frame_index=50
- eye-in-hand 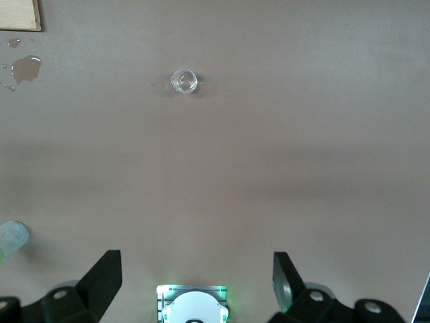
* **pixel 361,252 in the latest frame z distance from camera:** 28.0in.
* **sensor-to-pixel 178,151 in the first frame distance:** 24.1in.
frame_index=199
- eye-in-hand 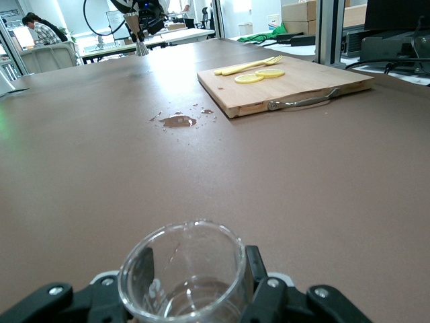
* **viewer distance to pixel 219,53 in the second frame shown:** 41.0in.
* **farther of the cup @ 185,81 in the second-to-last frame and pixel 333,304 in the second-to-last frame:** The cup @ 185,81 in the second-to-last frame.
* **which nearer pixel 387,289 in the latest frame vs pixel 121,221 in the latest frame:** Pixel 387,289 in the latest frame.
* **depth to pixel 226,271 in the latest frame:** 5.9in.
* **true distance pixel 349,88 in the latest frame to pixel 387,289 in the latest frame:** 13.4in.
